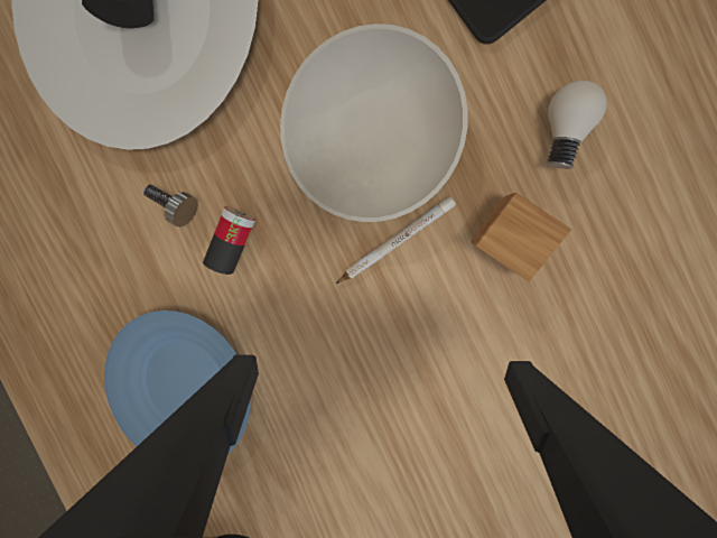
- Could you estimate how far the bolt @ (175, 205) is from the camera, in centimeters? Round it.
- 30 centimeters
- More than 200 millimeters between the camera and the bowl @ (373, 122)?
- yes
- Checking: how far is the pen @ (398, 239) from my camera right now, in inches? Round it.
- 11 inches
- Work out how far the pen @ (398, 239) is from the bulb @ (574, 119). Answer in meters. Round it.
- 0.14 meters
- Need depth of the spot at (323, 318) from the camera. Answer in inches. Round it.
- 13 inches
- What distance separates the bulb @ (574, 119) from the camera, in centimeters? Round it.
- 24 centimeters
